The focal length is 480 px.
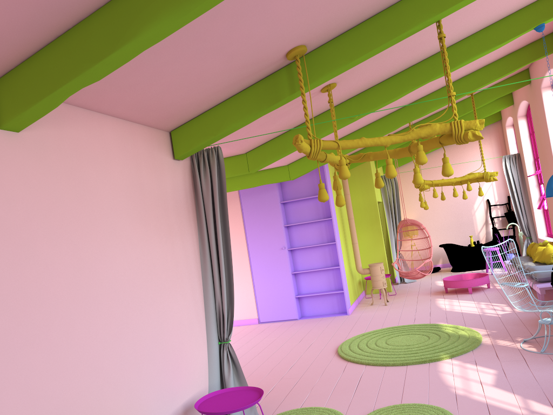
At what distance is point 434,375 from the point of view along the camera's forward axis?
16.9ft

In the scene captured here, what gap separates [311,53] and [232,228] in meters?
5.92

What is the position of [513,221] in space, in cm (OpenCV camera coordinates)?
(638, 22, 1287)

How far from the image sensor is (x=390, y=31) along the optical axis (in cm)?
407

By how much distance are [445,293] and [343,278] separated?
227 cm

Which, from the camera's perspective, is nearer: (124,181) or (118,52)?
(118,52)

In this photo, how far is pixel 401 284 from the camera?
1188 centimetres

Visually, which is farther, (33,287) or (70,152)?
(70,152)

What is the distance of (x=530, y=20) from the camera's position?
555 cm

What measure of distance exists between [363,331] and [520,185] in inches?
247

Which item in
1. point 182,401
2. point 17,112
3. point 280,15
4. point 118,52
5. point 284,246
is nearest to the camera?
point 118,52

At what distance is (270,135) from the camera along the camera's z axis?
6356mm

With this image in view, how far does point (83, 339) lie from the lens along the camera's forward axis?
3.22 meters

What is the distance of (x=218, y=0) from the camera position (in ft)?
8.24

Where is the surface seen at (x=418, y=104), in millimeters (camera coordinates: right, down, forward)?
(2341, -1793, 7880)

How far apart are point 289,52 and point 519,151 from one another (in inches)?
362

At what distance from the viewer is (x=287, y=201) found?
373 inches

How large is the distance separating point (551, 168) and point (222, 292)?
275 inches

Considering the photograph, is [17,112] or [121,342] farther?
[121,342]

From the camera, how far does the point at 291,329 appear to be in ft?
28.4

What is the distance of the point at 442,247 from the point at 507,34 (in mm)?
8895

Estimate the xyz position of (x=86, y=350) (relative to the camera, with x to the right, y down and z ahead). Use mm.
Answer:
(-1279, 926, 3217)

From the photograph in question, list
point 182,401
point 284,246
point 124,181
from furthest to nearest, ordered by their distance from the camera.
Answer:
point 284,246, point 182,401, point 124,181
